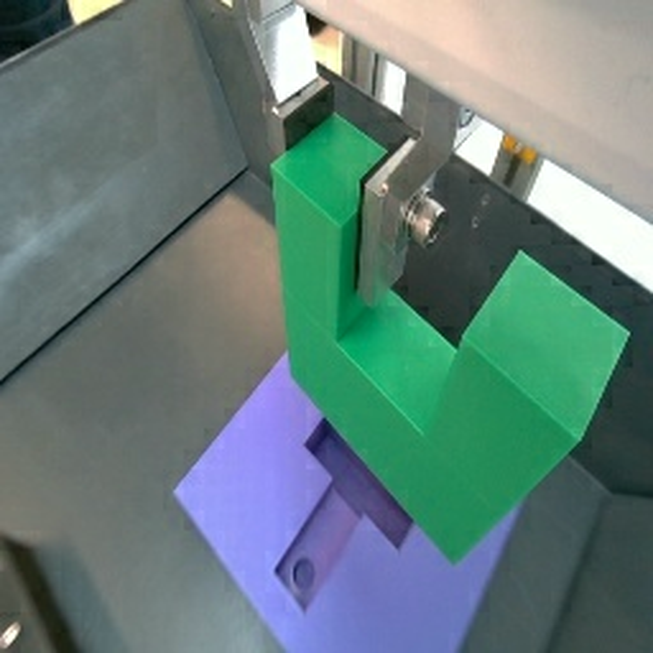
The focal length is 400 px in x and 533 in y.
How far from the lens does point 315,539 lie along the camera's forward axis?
1.131ft

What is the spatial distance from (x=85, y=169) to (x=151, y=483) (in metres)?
0.30

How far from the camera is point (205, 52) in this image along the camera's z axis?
53.8 cm

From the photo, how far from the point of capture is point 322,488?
1.125ft

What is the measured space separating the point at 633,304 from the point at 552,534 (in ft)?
0.62

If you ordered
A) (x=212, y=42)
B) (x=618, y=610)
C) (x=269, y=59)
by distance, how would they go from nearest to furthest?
1. (x=269, y=59)
2. (x=618, y=610)
3. (x=212, y=42)

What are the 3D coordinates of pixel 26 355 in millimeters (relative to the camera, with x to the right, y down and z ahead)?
(-334, 26, 451)

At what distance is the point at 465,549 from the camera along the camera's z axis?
0.17m

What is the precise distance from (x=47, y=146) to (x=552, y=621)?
63.8 centimetres

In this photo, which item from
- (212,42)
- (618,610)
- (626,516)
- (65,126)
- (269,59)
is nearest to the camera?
(269,59)

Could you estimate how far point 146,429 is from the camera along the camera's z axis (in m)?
0.42

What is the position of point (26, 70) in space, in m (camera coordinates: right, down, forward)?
(-0.328, -0.216, 0.443)

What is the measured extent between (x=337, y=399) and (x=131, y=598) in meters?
0.29

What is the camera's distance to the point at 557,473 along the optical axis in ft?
1.33

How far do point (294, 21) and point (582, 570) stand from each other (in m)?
0.42

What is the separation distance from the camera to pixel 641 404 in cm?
32.1

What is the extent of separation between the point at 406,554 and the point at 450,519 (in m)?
0.17

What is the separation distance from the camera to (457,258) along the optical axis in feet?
1.29

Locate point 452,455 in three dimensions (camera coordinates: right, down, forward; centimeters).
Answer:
(4.7, 3.4, 13.9)

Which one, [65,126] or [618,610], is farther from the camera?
[65,126]

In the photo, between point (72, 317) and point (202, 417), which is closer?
point (202, 417)

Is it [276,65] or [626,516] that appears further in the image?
[626,516]

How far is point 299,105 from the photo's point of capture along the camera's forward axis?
0.14 metres
